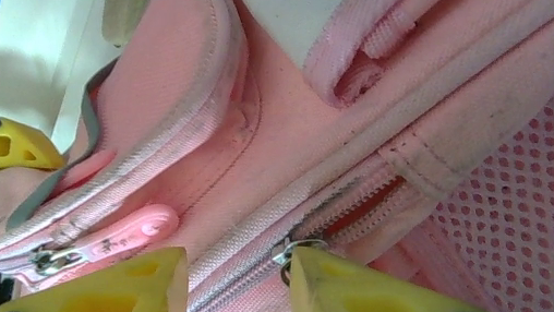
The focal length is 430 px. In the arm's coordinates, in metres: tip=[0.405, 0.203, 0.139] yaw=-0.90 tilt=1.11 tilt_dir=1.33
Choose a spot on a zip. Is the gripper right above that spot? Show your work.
Zip: at (339, 223)
Where the gripper would land: (270, 267)
Gap right in the image ≈ 0.014 m
Gap up in the image ≈ 0.010 m
Image right, in the arm's axes = (cos(yaw), sin(yaw)) = (cos(-0.90), sin(-0.90)) = (0.622, -0.783)
Image up, in the arm's axes = (-sin(yaw), cos(yaw)) = (0.783, 0.622)
Move = gap right × image right + gap up × image up = 0.014 × (0.622, -0.783) + 0.010 × (0.783, 0.622) = (0.017, -0.005) m
Target = tip + move = (0.405, 0.203) + (0.017, -0.005) = (0.422, 0.198) m
Distance to move = √(0.017² + (-0.005)²) = 0.018 m
Lined up (within 0.02 m)? 0.018 < 0.02, so yes
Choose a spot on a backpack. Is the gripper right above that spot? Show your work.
Backpack: at (363, 19)
Where the gripper would land: (270, 267)
Gap right in the image ≈ 0.031 m
Gap up in the image ≈ 0.052 m
Image right, in the arm's axes = (cos(yaw), sin(yaw)) = (cos(-0.90), sin(-0.90)) = (0.622, -0.783)
Image up, in the arm's axes = (-sin(yaw), cos(yaw)) = (0.783, 0.622)
Move = gap right × image right + gap up × image up = 0.031 × (0.622, -0.783) + 0.052 × (0.783, 0.622) = (0.060, 0.008) m
Target = tip + move = (0.405, 0.203) + (0.060, 0.008) = (0.465, 0.211) m
Distance to move = √(0.060² + 0.008²) = 0.061 m
Lined up (within 0.02 m)? 0.061 ≥ 0.02, so no
